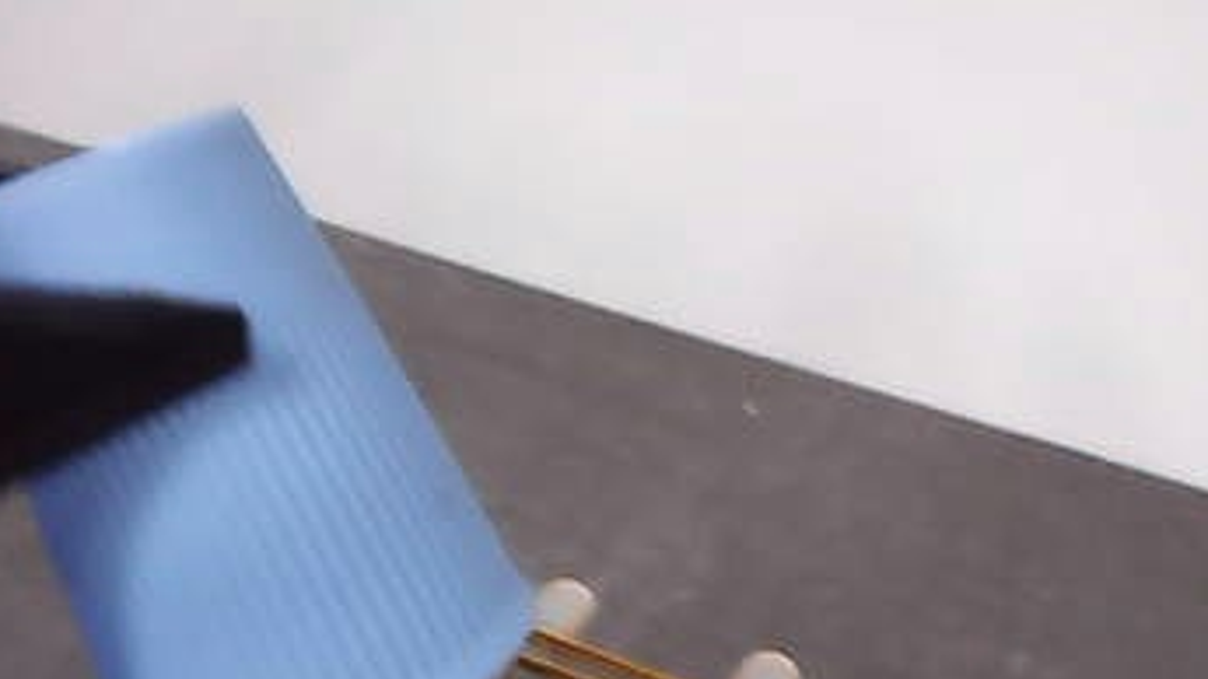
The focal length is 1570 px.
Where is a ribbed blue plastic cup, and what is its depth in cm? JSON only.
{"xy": [295, 589], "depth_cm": 24.6}
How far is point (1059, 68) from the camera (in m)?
0.781
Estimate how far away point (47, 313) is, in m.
0.222
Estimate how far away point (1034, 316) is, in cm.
86.6
